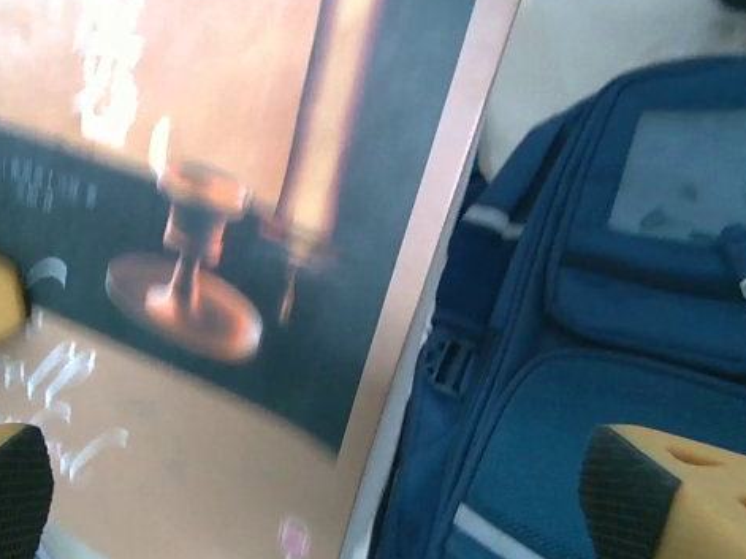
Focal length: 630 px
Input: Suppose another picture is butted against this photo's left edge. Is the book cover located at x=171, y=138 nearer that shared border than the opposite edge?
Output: Yes
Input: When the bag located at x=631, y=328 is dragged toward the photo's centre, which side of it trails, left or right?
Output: Right
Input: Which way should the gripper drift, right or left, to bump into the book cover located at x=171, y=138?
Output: Left
